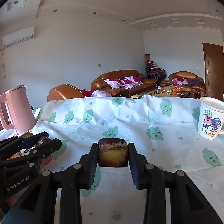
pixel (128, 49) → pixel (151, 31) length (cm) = 167
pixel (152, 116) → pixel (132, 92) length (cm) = 218
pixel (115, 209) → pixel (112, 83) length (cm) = 255
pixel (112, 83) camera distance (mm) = 2508
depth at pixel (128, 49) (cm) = 341
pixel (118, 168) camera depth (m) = 0.18
